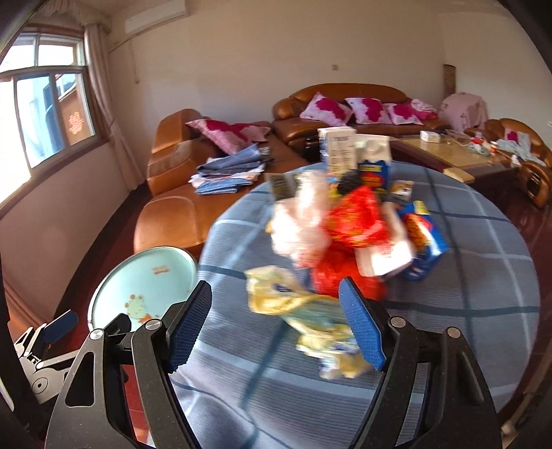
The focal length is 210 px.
**Question:** How far back from the lens is the crumpled yellow wrapper, in m? Don't guess: give 'null' if it isn't shown.
**Answer:** Around 0.169 m.

**Question:** Find a blue snack packet. Give the pixel, then the depth in m. Don't guess: give 'null' if it isn't shown.
**Answer:** [424, 238], 0.183 m

**Question:** Which is at less depth: the spot at [305, 202] or the spot at [126, 330]?
**Answer:** That's the spot at [126, 330].

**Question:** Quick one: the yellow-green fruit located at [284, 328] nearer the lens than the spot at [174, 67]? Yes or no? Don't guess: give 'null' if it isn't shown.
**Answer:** null

**Question:** Would the spot at [207, 400] be farther from the viewpoint than the spot at [305, 369]? Yes or no?
**Answer:** Yes

